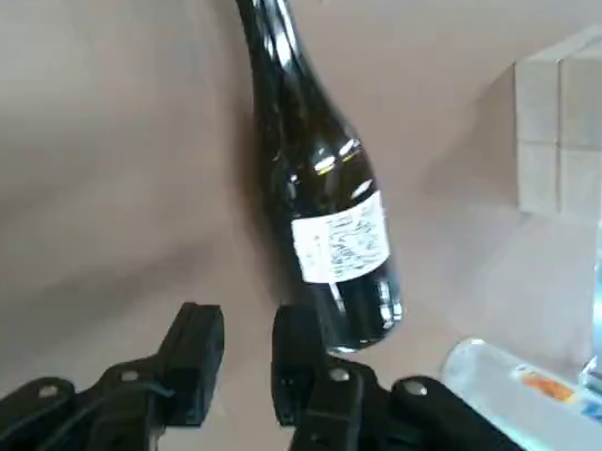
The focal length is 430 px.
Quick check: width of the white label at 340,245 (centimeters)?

6.3 cm.

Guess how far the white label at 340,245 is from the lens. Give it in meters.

0.275 m.

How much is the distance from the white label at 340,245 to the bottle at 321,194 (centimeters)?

3.6 cm.

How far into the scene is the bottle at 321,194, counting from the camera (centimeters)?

26.8 cm.

